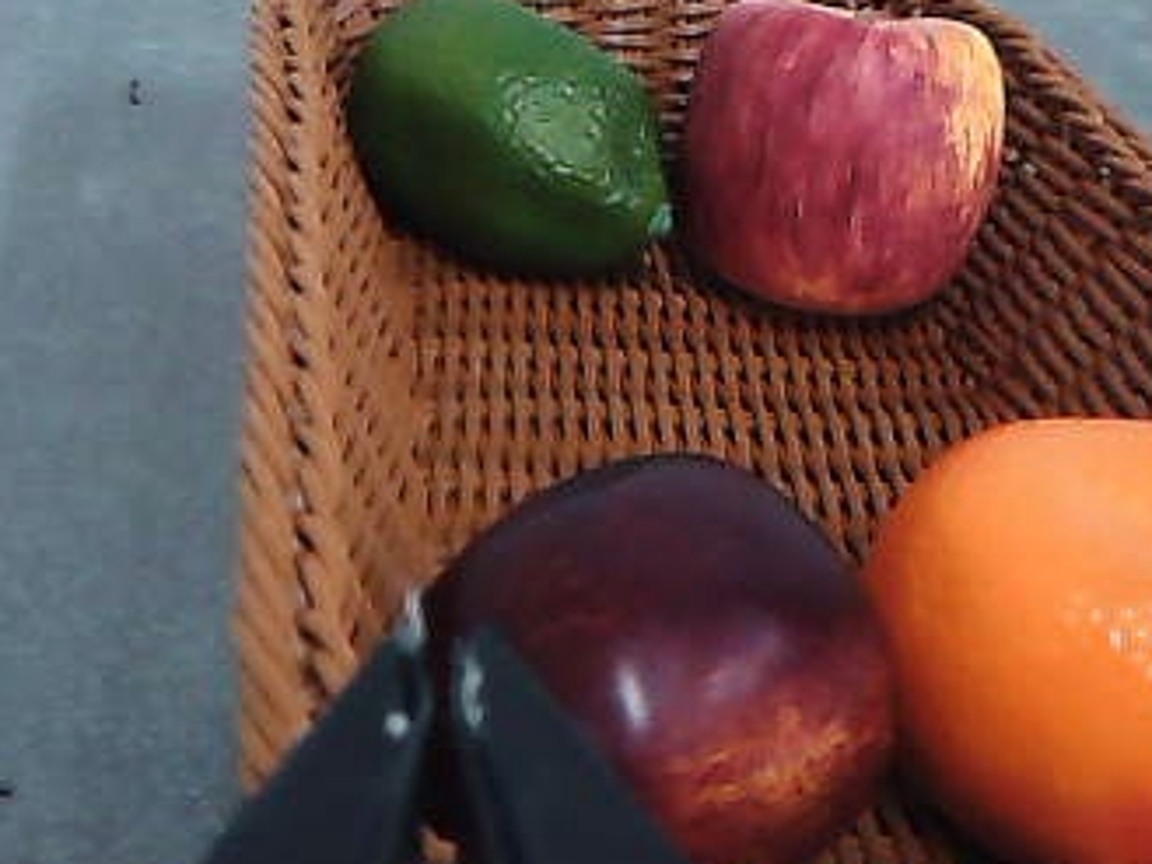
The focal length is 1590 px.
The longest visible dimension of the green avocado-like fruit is 80 mm.
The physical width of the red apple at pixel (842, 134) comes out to 68 mm.
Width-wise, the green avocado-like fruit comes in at 57 mm.
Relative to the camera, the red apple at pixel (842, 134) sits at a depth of 335 mm.
